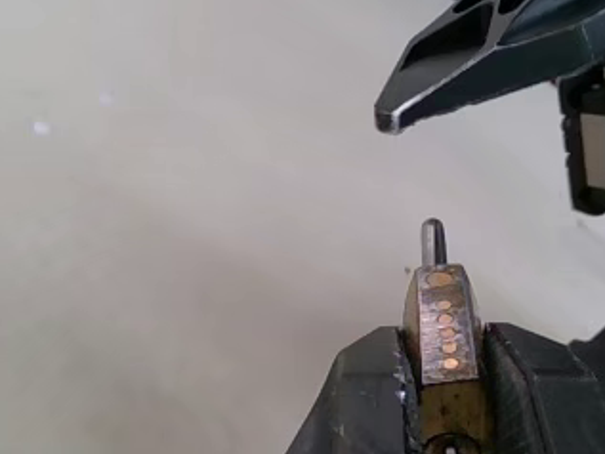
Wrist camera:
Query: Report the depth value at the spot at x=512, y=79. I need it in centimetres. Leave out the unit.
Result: 10.4
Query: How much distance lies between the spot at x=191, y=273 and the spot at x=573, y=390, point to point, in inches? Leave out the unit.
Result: 6.9
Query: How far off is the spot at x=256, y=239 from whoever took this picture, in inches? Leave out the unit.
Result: 10.6
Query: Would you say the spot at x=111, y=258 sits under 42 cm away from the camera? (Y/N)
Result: Y
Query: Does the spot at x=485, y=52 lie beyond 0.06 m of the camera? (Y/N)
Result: Y
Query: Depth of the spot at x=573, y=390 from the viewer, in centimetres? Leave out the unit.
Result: 7.5
